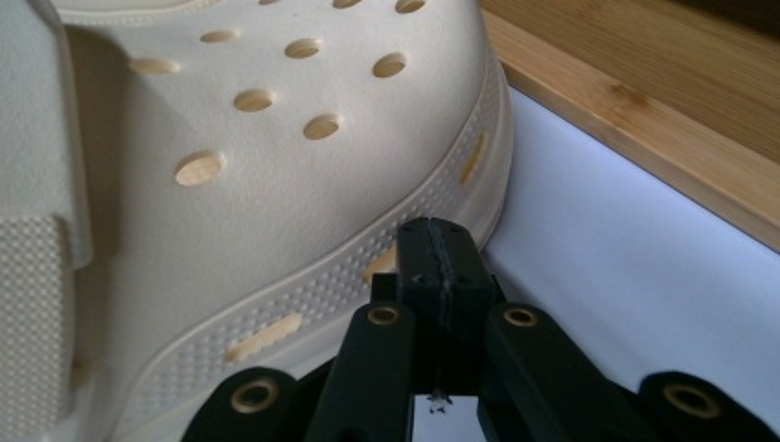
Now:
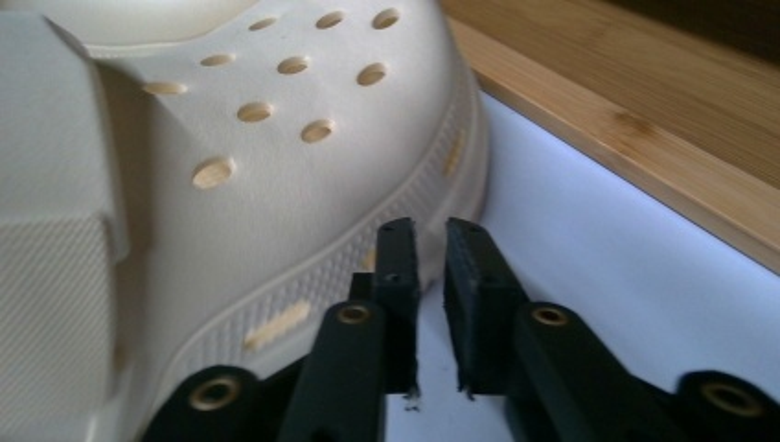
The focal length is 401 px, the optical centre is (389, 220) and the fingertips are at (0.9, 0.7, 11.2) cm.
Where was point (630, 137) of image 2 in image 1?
[624, 109]
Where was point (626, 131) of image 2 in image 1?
[620, 103]
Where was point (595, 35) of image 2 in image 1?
[591, 8]
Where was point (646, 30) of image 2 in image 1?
[644, 3]
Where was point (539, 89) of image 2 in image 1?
[534, 61]
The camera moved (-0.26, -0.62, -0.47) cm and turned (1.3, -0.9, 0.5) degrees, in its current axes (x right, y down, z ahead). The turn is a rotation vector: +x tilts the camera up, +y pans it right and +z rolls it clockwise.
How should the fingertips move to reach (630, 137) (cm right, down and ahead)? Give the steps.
In image 1: (624, 109)
Lens distortion: small
Without the rotation = (624, 109) rotated by (-1.3, 0.9, -0.5) degrees = (630, 116)
Disparity in y = 116 - 137 = -21 px
Pixels from centre = 116 - 220 = -104 px
Depth = (focal length · move down - pixels from centre · move ahead) / disparity = (401 · (-0.62) - (-104) · (-0.47)) / (-21) = (-248.62 - 48.88) / (-21) = -297.5 / (-21) = 14.2 cm
Right of the camera = (x - centre x) · depth / focal length = (630 - 389) · 14.2 / 401 = 8.5 cm
Down from the camera = (y - centre y) · depth / focal length = (137 - 220) · 14.2 / 401 = -2.9 cm
From the fingertips = (right, down, depth) - fingertips = (8.5, -2.9, 14.2) - (0.9, 0.7, 11.2) = (7.6, -3.6, 3.0) cm
Is that point where the fingertips would close? no
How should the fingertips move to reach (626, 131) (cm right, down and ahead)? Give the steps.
In image 1: (620, 103)
Lens distortion: small
Without the rotation = (620, 103) rotated by (-1.3, 0.9, -0.5) degrees = (626, 110)
Disparity in y = 110 - 131 = -21 px
Pixels from centre = 110 - 220 = -110 px
Depth = (focal length · move down - pixels from centre · move ahead) / disparity = (401 · (-0.62) - (-110) · (-0.47)) / (-21) = (-248.62 - 51.7) / (-21) = -300.32 / (-21) = 14.3 cm
Right of the camera = (x - centre x) · depth / focal length = (626 - 389) · 14.3 / 401 = 8.5 cm
Down from the camera = (y - centre y) · depth / focal length = (131 - 220) · 14.3 / 401 = -3.2 cm
From the fingertips = (right, down, depth) - fingertips = (8.5, -3.2, 14.3) - (0.9, 0.7, 11.2) = (7.6, -3.9, 3.1) cm
Is that point where the fingertips would close? no
